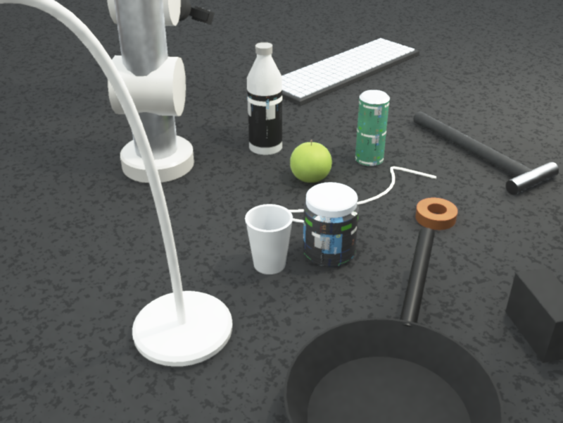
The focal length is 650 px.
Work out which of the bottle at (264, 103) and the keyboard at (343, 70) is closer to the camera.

It looks like the bottle is nearer.

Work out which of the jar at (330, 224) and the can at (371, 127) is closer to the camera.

It looks like the jar is nearer.

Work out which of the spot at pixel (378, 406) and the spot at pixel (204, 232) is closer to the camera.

It looks like the spot at pixel (378, 406) is nearer.

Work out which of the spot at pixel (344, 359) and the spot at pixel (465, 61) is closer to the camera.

It looks like the spot at pixel (344, 359) is nearer.

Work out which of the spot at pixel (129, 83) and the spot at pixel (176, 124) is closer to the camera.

It looks like the spot at pixel (129, 83) is nearer.

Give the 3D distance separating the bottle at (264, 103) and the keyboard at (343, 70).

Roughly 43.0 cm in a straight line.

